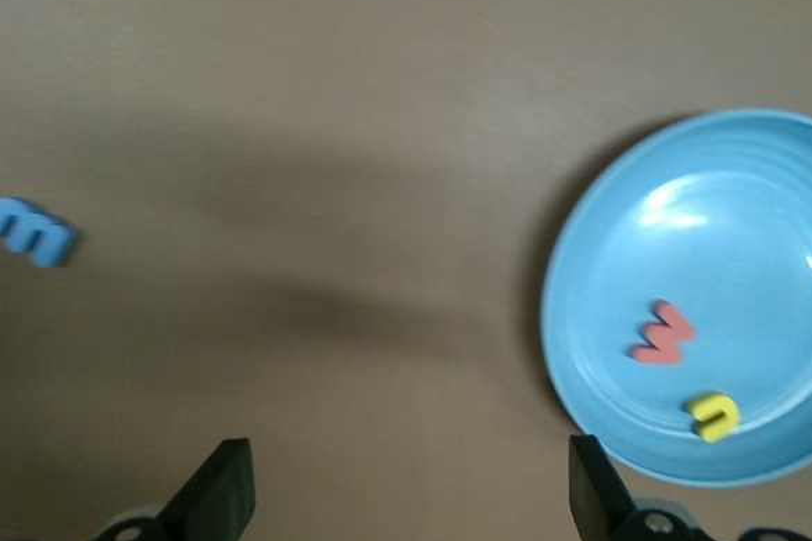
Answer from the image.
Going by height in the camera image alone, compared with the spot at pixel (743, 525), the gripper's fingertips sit higher.
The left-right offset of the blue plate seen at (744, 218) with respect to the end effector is 168 mm right.
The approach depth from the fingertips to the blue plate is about 122 mm.
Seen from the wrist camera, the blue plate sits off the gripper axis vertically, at 61 mm up.
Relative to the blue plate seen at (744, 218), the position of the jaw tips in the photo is lower.
